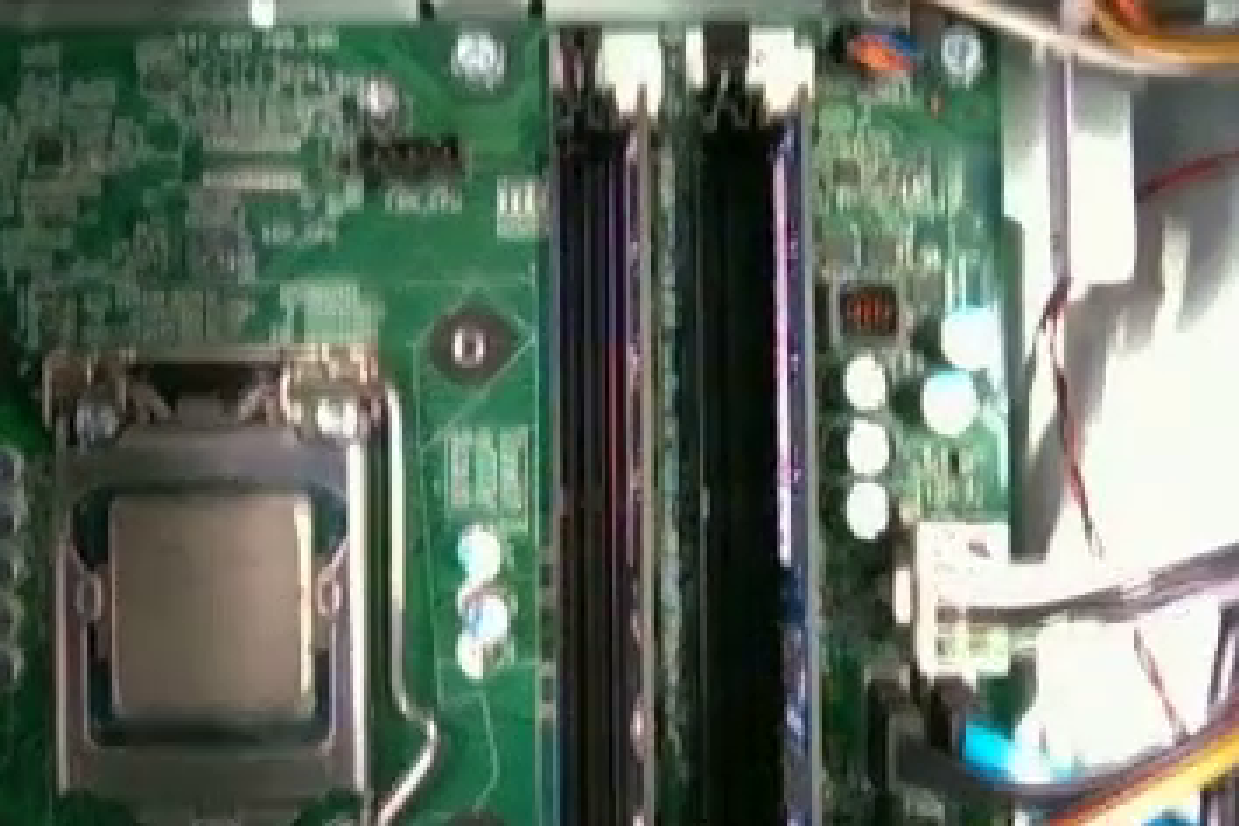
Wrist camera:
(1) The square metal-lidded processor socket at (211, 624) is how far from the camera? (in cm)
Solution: Approximately 20 centimetres.
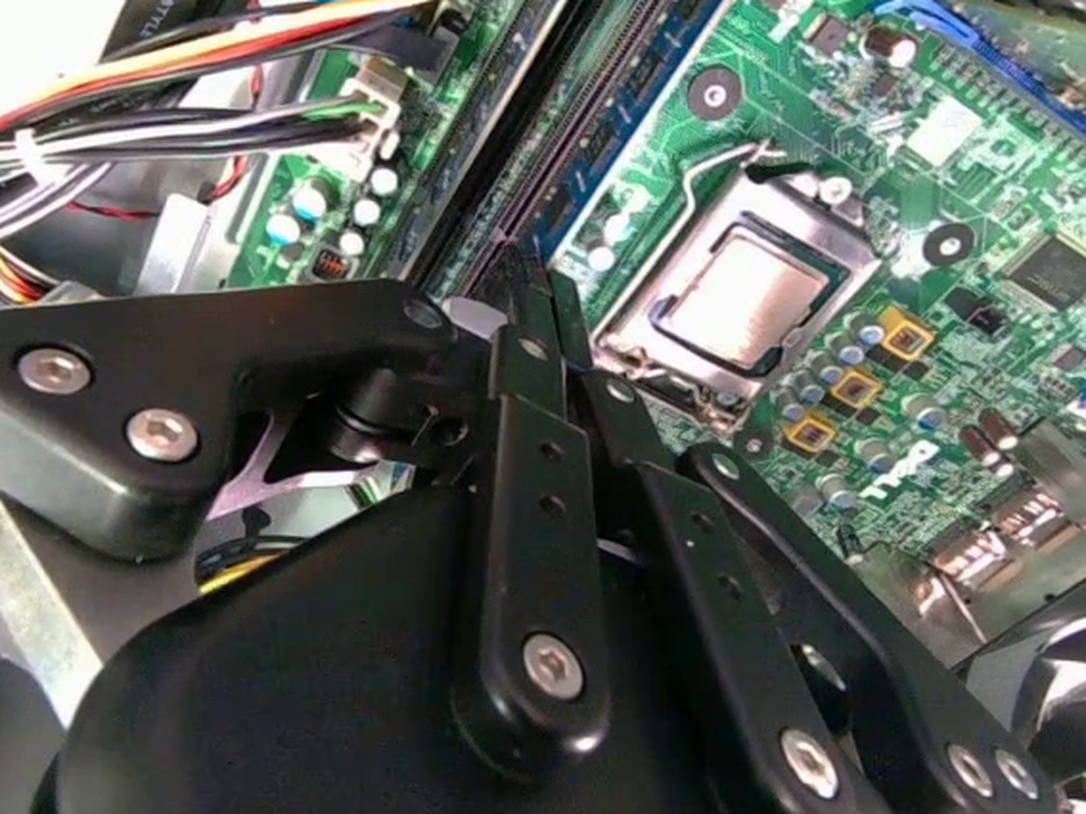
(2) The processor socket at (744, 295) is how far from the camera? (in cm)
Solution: Approximately 19 centimetres.
